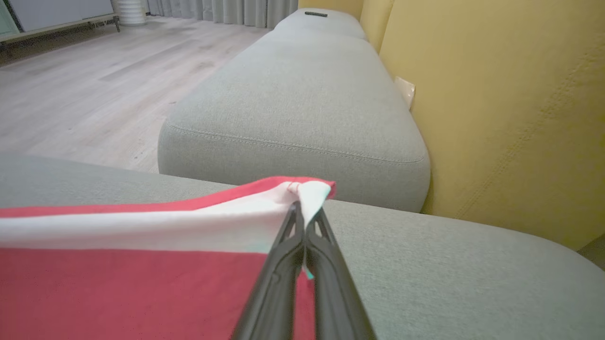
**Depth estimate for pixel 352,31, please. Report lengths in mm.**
1357

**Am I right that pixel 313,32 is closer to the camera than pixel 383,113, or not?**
no

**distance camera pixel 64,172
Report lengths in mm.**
273

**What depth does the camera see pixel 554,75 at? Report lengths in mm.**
272

